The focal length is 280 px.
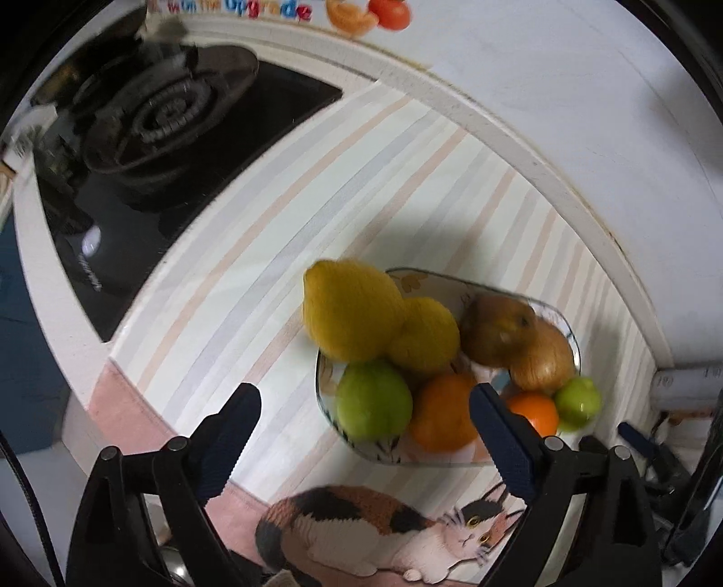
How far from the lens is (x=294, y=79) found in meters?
0.272

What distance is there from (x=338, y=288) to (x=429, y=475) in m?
0.201

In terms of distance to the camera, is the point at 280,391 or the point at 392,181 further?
the point at 392,181

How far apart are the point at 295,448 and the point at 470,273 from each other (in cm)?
23.1

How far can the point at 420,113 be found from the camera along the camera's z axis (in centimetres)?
28.9

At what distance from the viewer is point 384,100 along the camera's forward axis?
28.5cm

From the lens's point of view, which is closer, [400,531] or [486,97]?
[400,531]

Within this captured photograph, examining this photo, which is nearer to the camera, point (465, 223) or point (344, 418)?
point (344, 418)

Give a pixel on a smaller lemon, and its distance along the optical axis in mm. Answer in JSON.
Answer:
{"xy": [427, 334], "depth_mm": 182}

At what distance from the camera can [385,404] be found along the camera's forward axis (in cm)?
17.1

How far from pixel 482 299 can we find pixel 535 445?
0.508 feet

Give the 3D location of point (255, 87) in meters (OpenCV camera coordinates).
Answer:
(-0.144, -0.290, 0.261)

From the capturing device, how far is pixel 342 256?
0.244 m

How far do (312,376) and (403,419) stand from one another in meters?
0.087

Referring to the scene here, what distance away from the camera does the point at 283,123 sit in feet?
0.842

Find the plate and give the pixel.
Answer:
[570, 334]

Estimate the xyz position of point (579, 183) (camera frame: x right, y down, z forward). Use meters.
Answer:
(0.276, -0.158, 0.247)

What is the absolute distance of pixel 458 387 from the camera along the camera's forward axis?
18.6cm

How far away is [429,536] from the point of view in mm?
211
